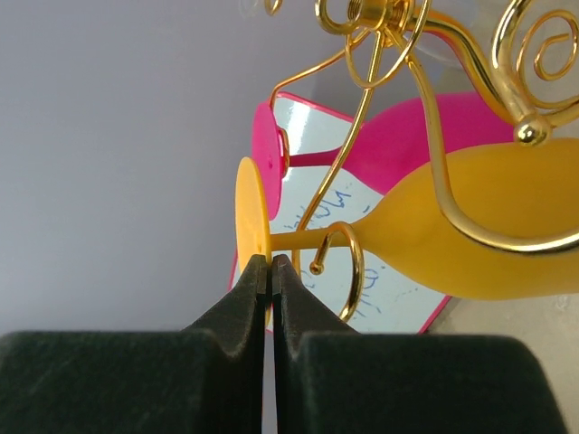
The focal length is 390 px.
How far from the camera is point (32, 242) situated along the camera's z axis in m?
0.614

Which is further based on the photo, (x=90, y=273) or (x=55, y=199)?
(x=90, y=273)

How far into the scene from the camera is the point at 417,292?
52.5cm

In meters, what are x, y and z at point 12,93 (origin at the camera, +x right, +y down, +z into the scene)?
(-0.334, -0.149, 0.457)

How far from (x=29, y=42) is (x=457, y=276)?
1.636 feet

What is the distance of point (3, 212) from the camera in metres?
0.562

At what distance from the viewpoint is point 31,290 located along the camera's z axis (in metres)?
0.689

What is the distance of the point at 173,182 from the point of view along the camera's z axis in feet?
1.970

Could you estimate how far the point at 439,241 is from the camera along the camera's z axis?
154 millimetres

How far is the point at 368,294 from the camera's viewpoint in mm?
560

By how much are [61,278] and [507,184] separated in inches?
29.13

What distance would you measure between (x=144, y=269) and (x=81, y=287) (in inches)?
4.78

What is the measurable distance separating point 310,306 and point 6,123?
1.792 feet

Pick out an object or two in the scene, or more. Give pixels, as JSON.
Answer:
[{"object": "gold wire wine glass rack", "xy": [481, 74]}]

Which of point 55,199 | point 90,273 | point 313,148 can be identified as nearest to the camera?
point 313,148

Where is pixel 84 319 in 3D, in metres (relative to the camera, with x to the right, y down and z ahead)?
(-0.423, 0.212, 0.786)

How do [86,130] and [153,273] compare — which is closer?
[86,130]

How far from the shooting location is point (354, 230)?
0.562ft
